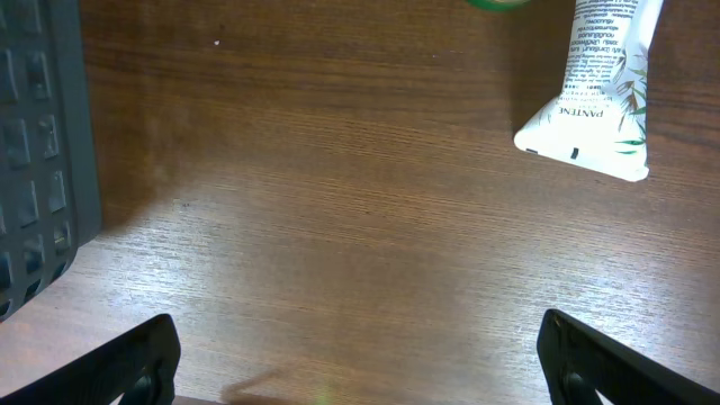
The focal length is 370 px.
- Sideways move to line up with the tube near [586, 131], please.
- Right: 0.128 m.
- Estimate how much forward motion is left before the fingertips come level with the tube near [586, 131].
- 0.131 m.
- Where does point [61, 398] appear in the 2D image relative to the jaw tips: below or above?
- Below.
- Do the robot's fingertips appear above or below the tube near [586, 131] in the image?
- Below.
